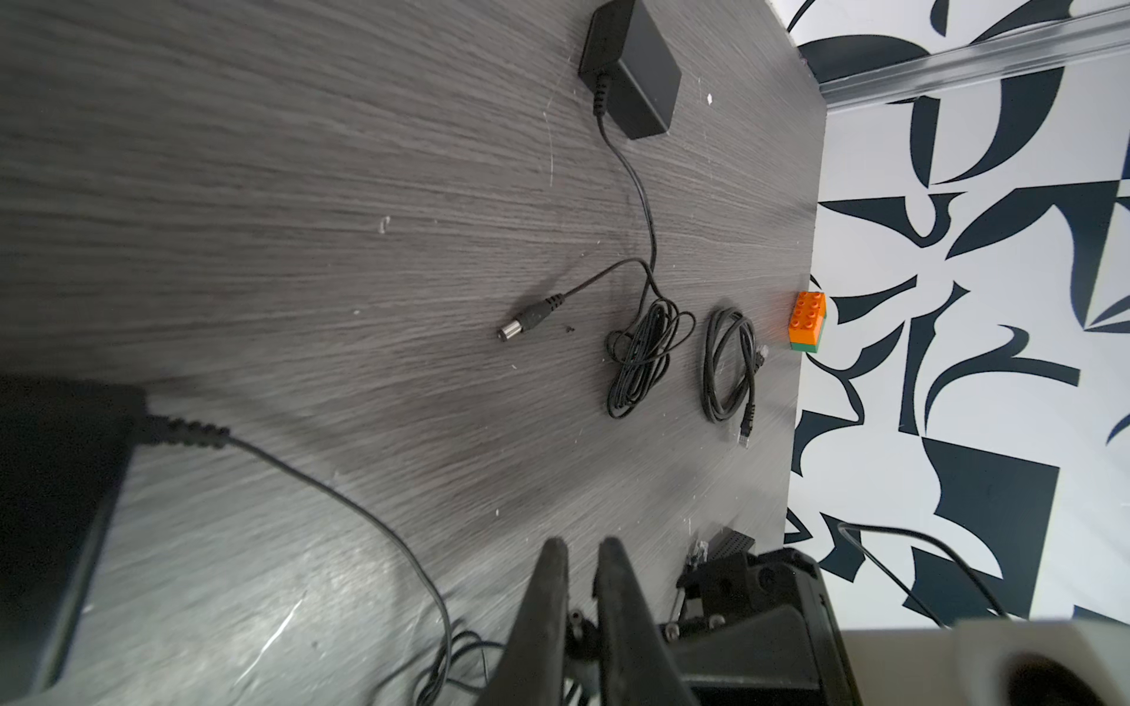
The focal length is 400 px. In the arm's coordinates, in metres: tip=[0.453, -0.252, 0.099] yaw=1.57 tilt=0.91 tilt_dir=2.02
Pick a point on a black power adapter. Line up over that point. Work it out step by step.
Black power adapter: pixel (625, 55)
Going straight down, the gripper lands at: (407, 466)
Gap right in the picture ~ 0.092 m
Gap up in the picture ~ 0.159 m
Picture right, in the arm's axes = (cos(yaw), sin(yaw)) = (cos(1.57), sin(1.57)) = (0.001, 1.000)
Picture up, in the arm's axes = (-sin(yaw), cos(yaw)) = (-1.000, 0.001)
Move = gap right * picture right + gap up * picture up = 0.092 * (0.001, 1.000) + 0.159 * (-1.000, 0.001) = (-0.159, 0.092) m
Goal = tip + move = (0.453, -0.252) + (-0.159, 0.092) = (0.294, -0.160) m
Length of the move = sqrt((-0.159)**2 + 0.092**2) = 0.184 m
Lined up before moving (within 0.02 m)? 0.184 >= 0.02, so no
